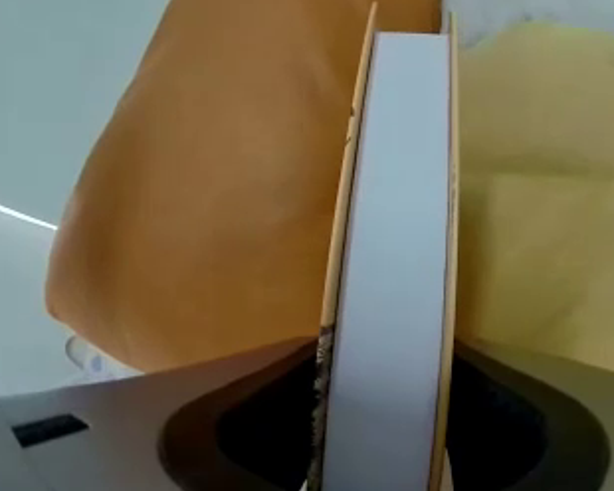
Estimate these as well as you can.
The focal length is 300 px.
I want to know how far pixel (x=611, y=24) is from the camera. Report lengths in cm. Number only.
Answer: 10.4
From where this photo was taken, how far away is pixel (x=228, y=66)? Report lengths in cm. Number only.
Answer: 24.0
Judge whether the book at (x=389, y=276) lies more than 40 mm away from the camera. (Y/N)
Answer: Y
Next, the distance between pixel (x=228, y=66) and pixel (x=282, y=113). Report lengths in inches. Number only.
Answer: 2.9
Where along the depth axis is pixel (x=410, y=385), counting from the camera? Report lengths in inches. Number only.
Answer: 2.9
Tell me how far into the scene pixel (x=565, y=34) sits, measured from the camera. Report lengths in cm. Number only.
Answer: 13.7
